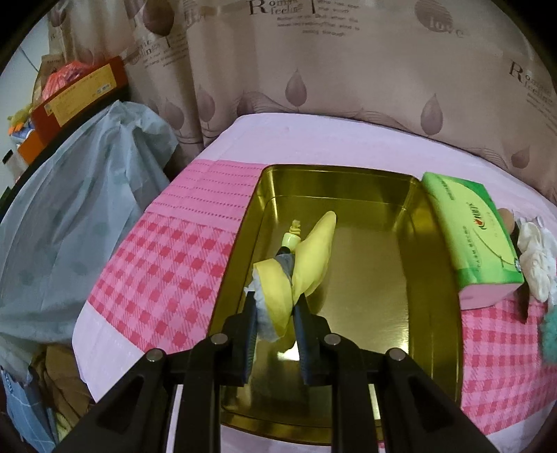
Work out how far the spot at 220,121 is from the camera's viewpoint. 17.3 inches
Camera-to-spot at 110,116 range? 17.0 inches
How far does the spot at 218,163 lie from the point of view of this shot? 13.1 inches
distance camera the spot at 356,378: 2.1 inches
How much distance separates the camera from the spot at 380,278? 7.2 inches
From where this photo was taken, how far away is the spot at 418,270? 6.9 inches
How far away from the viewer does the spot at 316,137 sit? 13.7 inches
